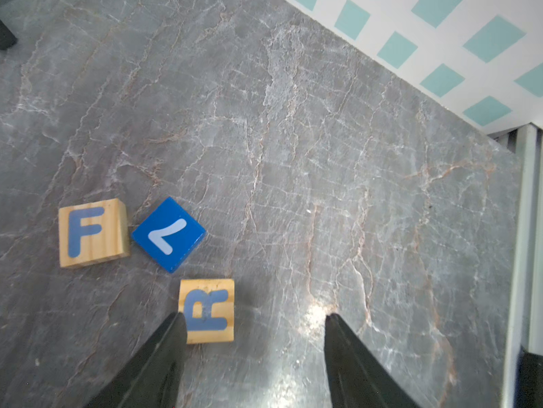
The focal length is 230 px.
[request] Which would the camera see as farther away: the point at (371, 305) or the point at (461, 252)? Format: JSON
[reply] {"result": "point at (461, 252)"}
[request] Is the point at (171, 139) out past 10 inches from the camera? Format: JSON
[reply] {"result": false}
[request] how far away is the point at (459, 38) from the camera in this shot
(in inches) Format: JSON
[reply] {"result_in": 9.9}
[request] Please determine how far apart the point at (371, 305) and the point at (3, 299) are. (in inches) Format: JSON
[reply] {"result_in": 8.5}
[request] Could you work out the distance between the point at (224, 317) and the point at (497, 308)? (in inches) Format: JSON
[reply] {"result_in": 8.2}
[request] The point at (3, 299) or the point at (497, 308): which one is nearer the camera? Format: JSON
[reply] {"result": "point at (3, 299)"}
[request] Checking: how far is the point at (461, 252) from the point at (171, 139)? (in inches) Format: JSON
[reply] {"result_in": 9.4}
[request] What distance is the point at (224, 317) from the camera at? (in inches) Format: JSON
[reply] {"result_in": 4.8}
